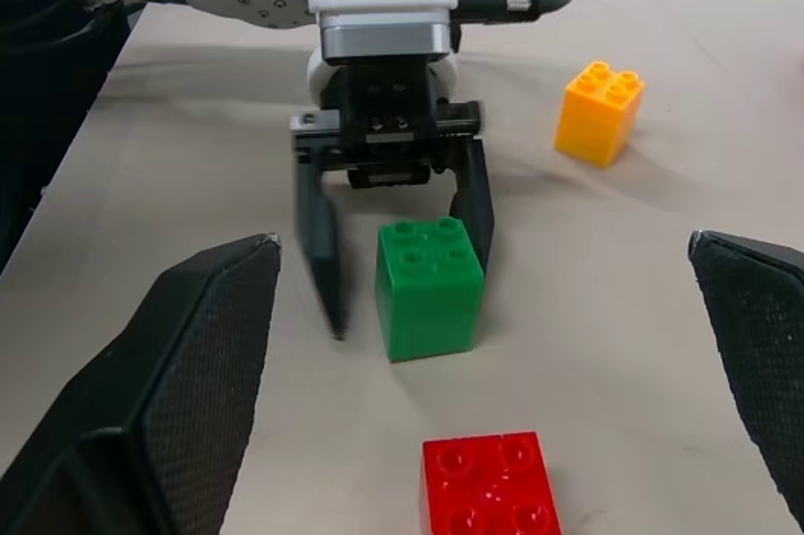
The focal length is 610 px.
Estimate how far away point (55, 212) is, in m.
0.28
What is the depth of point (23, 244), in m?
0.26
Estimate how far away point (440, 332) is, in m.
0.22
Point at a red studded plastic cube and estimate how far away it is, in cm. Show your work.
Location: (490, 511)
Edges: (427, 500), (551, 491)
Size in the image = sqrt((551 - 427)^2 + (500 - 491)^2) = 124 px
Physical size ≈ 3.4 cm
Depth = focal length * physical size / size in the image = 610 * 3.4 / 124 = 16.7 cm
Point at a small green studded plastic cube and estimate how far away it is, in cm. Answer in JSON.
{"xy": [430, 285], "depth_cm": 20.6}
